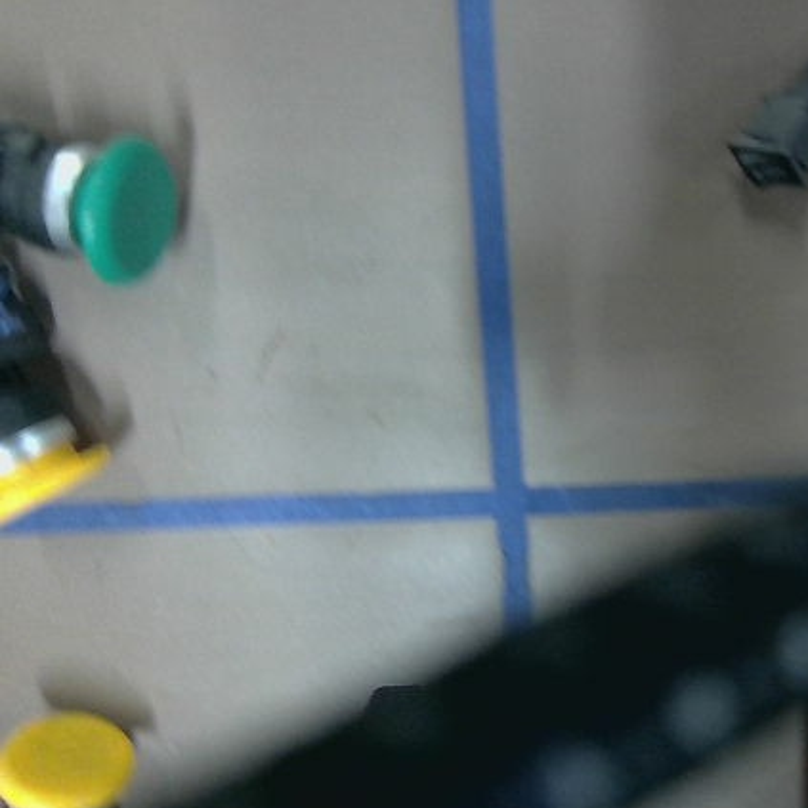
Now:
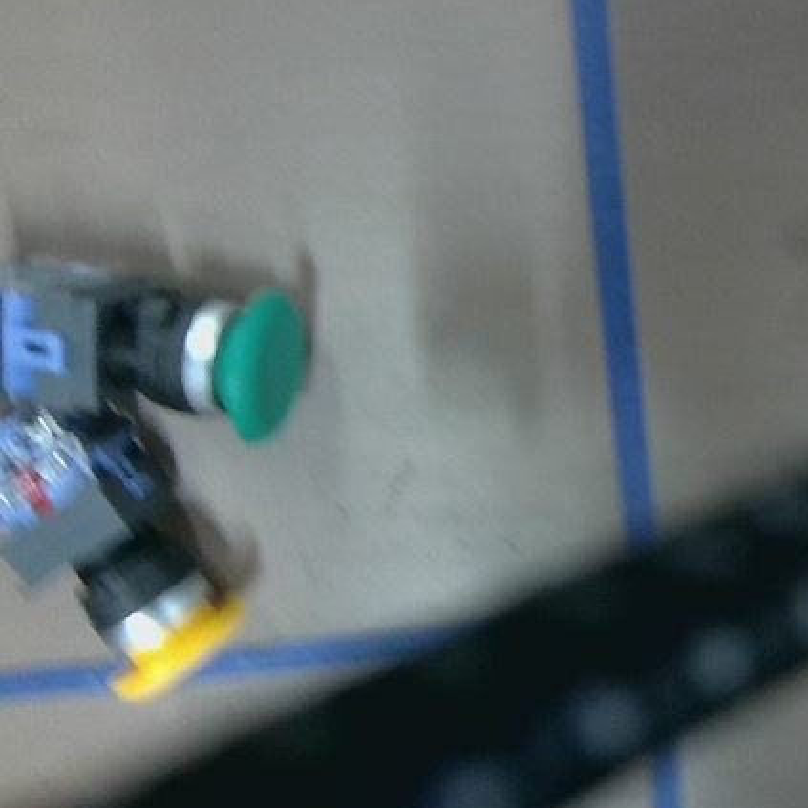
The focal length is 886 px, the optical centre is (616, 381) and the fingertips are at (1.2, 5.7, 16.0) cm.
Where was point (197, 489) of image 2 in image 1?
[72, 343]
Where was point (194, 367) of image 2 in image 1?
[54, 203]
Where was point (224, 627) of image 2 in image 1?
[85, 470]
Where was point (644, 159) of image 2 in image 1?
[517, 44]
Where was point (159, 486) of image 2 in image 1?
[31, 331]
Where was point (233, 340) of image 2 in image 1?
[91, 180]
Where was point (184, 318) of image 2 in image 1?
[47, 154]
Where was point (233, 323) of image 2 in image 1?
[92, 164]
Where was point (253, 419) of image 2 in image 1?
[110, 258]
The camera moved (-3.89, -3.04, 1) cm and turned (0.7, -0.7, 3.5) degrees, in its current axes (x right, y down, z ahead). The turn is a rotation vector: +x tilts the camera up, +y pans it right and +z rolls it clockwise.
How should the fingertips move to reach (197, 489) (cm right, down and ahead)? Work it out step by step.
In image 1: (72, 343)
Lens distortion: small
Without the rotation = (72, 343) rotated by (-0.7, 0.7, -3.5) degrees = (86, 387)
Parallax in x = 86 - 197 = -111 px
Pixels from centre = 86 - 616 = -530 px
Depth = (focal length × move right - pixels from centre × move ahead) / parallax = (886 × (-3.89) - (-530) × 1) / (-111) = (-3446.54 - (-530)) / (-111) = -2916.54 / (-111) = 26.3 cm
Right of the camera = (x - centre x) × depth / focal length = (197 - 616) × 26.3 / 886 = -12.4 cm
Down from the camera = (y - centre y) × depth / focal length = (489 - 381) × 26.3 / 886 = 3.2 cm
From the fingertips = (right, down, depth) - fingertips = (-12.4, 3.2, 26.3) - (1.2, 5.7, 16.0) = (-13.6, -2.5, 10.3) cm
Would the fingertips close on that exact spot? no
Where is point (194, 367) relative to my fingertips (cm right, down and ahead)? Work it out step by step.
In image 1: (54, 203)
Lens distortion: small
Without the rotation = (54, 203) rotated by (-0.7, 0.7, -3.5) degrees = (61, 249)
Parallax in x = 61 - 194 = -133 px
Pixels from centre = 61 - 616 = -555 px
Depth = (focal length × move right - pixels from centre × move ahead) / parallax = (886 × (-3.89) - (-555) × 1) / (-133) = (-3446.54 - (-555)) / (-133) = -2891.54 / (-133) = 21.7 cm
Right of the camera = (x - centre x) × depth / focal length = (194 - 616) × 21.7 / 886 = -10.3 cm
Down from the camera = (y - centre y) × depth / focal length = (367 - 381) × 21.7 / 886 = -0.3 cm
From the fingertips = (right, down, depth) - fingertips = (-10.3, -0.3, 21.7) - (1.2, 5.7, 16.0) = (-11.5, -6.0, 5.7) cm
Would the fingertips close on that exact spot? no
